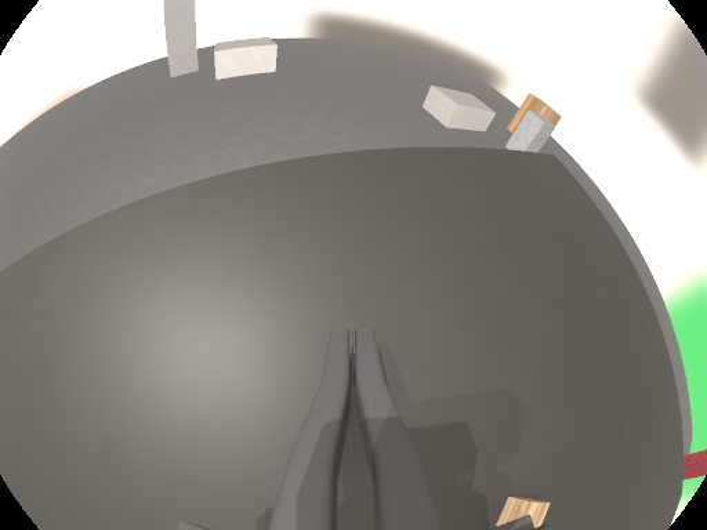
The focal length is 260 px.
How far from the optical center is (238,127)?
1.251 m

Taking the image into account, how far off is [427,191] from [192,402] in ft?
0.753

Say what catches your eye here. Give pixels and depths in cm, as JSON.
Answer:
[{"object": "cube", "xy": [514, 503], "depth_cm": 8.6}]

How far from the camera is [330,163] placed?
0.205 metres

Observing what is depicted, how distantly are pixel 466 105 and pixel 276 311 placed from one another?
2160 mm

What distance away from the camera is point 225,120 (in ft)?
4.184

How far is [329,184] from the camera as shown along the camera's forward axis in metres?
0.192

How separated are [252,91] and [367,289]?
206.7 cm

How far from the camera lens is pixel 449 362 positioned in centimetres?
13.8

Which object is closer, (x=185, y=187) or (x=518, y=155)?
(x=185, y=187)

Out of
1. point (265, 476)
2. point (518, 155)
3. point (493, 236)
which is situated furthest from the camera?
point (518, 155)

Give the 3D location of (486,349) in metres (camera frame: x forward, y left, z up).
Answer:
(0.147, -0.088, -0.056)

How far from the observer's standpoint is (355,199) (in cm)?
18.9

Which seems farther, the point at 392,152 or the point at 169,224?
the point at 392,152

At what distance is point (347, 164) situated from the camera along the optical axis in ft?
0.684

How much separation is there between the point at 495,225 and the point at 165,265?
266 mm

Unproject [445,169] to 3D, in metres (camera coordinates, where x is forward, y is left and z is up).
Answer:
(0.239, -0.095, 0.099)

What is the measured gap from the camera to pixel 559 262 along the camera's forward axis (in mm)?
212
